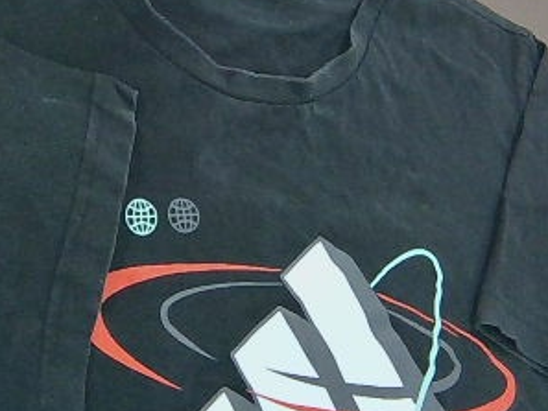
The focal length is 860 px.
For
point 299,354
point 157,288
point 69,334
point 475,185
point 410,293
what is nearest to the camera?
point 69,334

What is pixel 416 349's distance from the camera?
47.7 cm

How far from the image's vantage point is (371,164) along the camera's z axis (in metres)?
0.500

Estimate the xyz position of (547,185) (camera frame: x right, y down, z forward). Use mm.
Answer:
(173, -14, 565)

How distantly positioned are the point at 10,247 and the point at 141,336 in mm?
72

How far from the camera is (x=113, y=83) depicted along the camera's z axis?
0.417 meters

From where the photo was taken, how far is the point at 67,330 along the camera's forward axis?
0.370 meters

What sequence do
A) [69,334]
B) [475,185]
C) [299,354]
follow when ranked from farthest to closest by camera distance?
1. [475,185]
2. [299,354]
3. [69,334]

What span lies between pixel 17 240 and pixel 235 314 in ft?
0.370

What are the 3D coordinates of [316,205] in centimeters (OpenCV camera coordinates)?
(2.3, 0.0, 46.9)

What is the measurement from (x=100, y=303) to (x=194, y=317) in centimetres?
4.7

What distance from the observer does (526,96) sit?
592 millimetres

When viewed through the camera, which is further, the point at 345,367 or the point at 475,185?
the point at 475,185

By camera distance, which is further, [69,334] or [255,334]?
[255,334]

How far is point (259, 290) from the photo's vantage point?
1.420ft

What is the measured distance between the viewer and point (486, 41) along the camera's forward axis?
0.590 m

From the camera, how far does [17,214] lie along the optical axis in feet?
1.220

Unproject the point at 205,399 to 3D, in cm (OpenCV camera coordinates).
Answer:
(-3.2, 8.8, 40.1)

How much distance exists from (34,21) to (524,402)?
342 mm

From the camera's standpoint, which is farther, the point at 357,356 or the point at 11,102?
the point at 357,356

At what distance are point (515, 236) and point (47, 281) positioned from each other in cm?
29.8

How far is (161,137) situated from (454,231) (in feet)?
0.638

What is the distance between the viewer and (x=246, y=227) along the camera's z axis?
44.0cm
